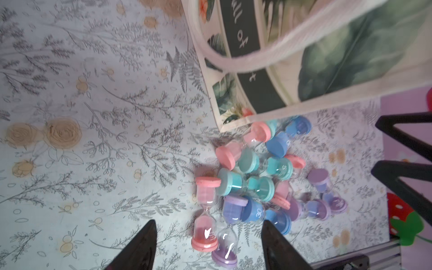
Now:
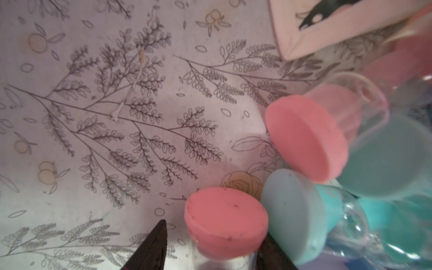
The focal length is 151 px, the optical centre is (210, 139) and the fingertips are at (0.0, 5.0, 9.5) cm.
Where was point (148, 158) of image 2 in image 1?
[176, 166]
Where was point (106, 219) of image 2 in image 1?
[158, 193]
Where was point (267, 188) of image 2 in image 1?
[219, 174]
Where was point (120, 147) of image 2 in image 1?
[166, 162]
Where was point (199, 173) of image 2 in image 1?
[194, 171]
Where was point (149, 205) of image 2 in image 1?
[175, 185]
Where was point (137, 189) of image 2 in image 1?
[171, 179]
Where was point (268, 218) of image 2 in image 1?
[219, 180]
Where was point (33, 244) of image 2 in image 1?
[126, 206]
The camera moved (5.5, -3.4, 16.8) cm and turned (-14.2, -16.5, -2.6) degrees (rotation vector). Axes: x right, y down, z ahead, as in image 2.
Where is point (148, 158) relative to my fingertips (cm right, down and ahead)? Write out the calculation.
Match in image 1: (176, 166)
Lens distortion: small
Without the rotation = (176, 166) rotated by (14.2, 16.5, 2.6) degrees = (220, 127)
Disparity in x = 220 - 148 = 72 px
Pixels from centre = 220 - 210 = 10 px
Depth = (focal length * move right - pixels from centre * move ahead) / disparity = (151 * 5.5 - 10 * 16.8) / 72 = (830.5 - 168) / 72 = 662.5 / 72 = 9.2 cm
Right of the camera = (x - centre x) * depth / focal length = (148 - 210) * 9.2 / 151 = -3.8 cm
Down from the camera = (y - centre y) * depth / focal length = (158 - 139) * 9.2 / 151 = 1.2 cm
From the fingertips = (right, down, depth) - fingertips = (-3.8, 1.2, 9.2) - (0.0, 5.0, 9.5) = (-3.8, -3.8, -0.3) cm
Would the fingertips close on that exact spot? no
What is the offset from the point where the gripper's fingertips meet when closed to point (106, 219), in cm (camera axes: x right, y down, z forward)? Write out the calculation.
Match in image 1: (158, 193)
Lens distortion: small
Without the rotation = (158, 193) rotated by (14.2, 16.5, 2.6) degrees = (204, 150)
Disparity in x = 204 - 106 = 98 px
Pixels from centre = 204 - 210 = -6 px
Depth = (focal length * move right - pixels from centre * move ahead) / disparity = (151 * 5.5 - (-6) * 16.8) / 98 = (830.5 - (-100.8)) / 98 = 931.3 / 98 = 9.5 cm
Right of the camera: about -6.5 cm
Down from the camera: about 4.7 cm
From the fingertips = (right, down, depth) - fingertips = (-6.5, 4.7, 9.5) - (0.0, 5.0, 9.5) = (-6.5, -0.3, 0.0) cm
Would the fingertips close on that exact spot? no
